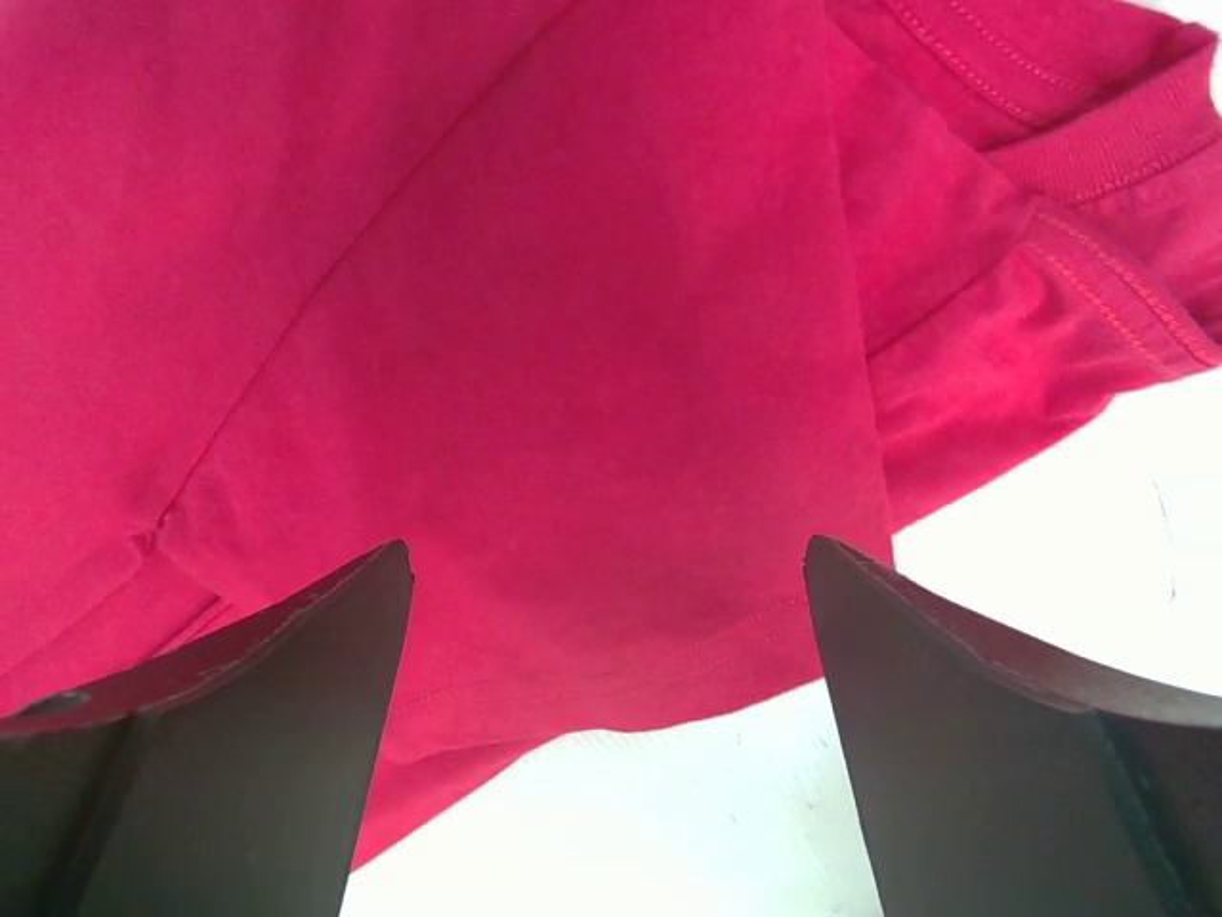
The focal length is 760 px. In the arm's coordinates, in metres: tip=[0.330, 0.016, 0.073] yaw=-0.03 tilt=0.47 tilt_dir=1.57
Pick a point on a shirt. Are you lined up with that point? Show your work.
Shirt: at (575, 344)
Spot straight below the gripper: (609, 457)
Gap right in the image ≈ -0.008 m
Gap up in the image ≈ 0.030 m
Image right, in the arm's axes = (cos(yaw), sin(yaw)) = (cos(-0.03), sin(-0.03)) = (1.000, -0.030)
Image up, in the arm's axes = (-sin(yaw), cos(yaw)) = (0.030, 1.000)
Move = gap right × image right + gap up × image up = -0.008 × (1.000, -0.030) + 0.030 × (0.030, 1.000) = (-0.007, 0.030) m
Target = tip + move = (0.330, 0.016) + (-0.007, 0.030) = (0.323, 0.046) m
Distance to move = √((-0.007)² + 0.030²) = 0.031 m
Lined up (within 0.02 m)? 0.031 ≥ 0.02, so no
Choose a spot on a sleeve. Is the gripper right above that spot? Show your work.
Sleeve: at (1032, 308)
Spot straight below the gripper: (609, 457)
Gap right in the image ≈ 0.095 m
Gap up in the image ≈ 0.041 m
Image right, in the arm's axes = (cos(yaw), sin(yaw)) = (cos(-0.03), sin(-0.03)) = (1.000, -0.030)
Image up, in the arm's axes = (-sin(yaw), cos(yaw)) = (0.030, 1.000)
Move = gap right × image right + gap up × image up = 0.095 × (1.000, -0.030) + 0.041 × (0.030, 1.000) = (0.096, 0.038) m
Target = tip + move = (0.330, 0.016) + (0.096, 0.038) = (0.426, 0.054) m
Distance to move = √(0.096² + 0.038²) = 0.103 m
Lined up (within 0.02 m)? 0.103 ≥ 0.02, so no
